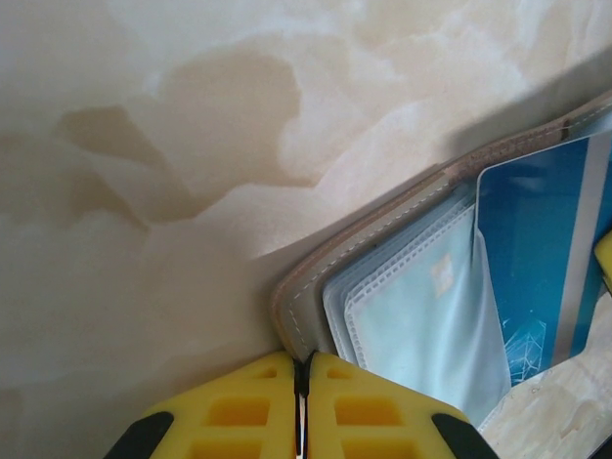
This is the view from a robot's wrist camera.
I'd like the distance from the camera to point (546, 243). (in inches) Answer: Estimated at 4.5 inches.
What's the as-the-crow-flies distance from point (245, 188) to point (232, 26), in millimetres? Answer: Close to 28 millimetres.
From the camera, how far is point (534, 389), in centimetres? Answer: It's about 19.3 centimetres away.
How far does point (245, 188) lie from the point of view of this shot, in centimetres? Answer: Roughly 7.3 centimetres from the viewpoint.
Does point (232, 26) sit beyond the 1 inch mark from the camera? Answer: yep
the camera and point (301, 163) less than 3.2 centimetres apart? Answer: nope
